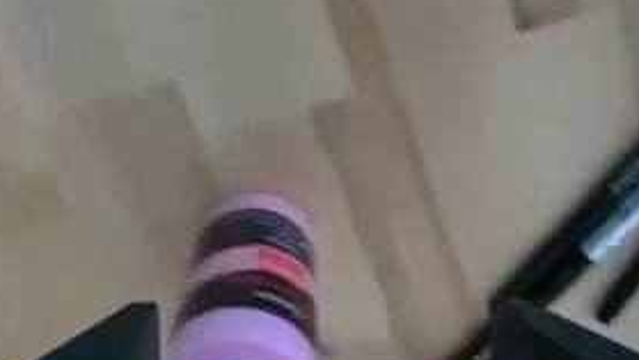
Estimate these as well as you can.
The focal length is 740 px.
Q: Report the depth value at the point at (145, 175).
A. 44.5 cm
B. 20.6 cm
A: B.
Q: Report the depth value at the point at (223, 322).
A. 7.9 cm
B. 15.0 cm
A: B.
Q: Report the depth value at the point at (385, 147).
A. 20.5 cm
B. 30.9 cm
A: A.
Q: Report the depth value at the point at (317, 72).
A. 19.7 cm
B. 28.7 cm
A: A.
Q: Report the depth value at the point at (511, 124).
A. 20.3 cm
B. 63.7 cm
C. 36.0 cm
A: A.
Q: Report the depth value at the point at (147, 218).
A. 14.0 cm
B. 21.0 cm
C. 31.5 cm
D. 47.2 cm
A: B.
